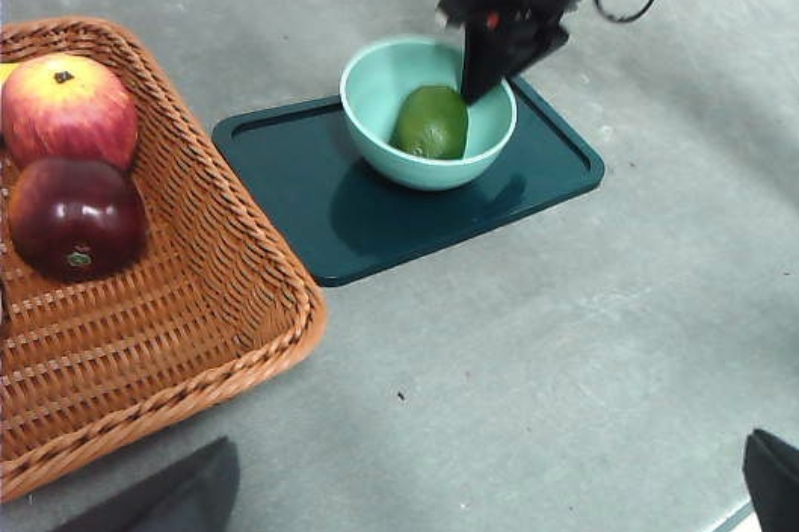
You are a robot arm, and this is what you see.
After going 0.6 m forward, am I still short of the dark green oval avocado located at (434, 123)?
No.
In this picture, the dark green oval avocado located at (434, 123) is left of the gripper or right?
Going by the photo, left.
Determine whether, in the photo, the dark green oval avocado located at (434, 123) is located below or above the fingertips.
The dark green oval avocado located at (434, 123) appears above the fingertips in the photo.
